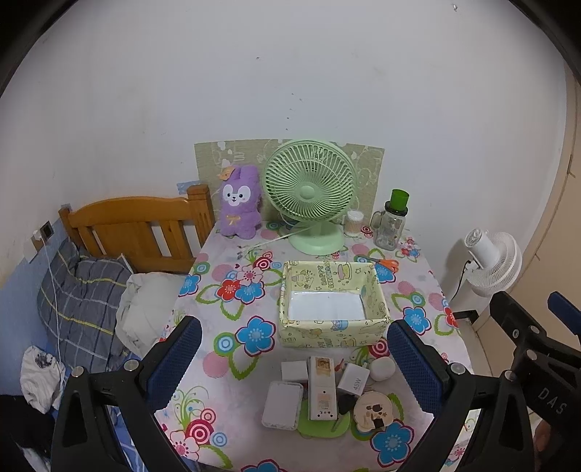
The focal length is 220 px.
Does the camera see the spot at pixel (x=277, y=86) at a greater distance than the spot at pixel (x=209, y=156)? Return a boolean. false
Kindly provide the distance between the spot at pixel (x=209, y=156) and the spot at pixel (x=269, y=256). 378 mm
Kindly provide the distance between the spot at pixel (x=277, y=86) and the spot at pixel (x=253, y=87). 69 mm
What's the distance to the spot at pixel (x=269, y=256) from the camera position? 634 mm
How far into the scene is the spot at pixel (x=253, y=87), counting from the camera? 494 mm
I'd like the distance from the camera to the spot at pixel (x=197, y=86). 477 mm
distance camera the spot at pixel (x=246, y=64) 444 mm
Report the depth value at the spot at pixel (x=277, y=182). 487 mm
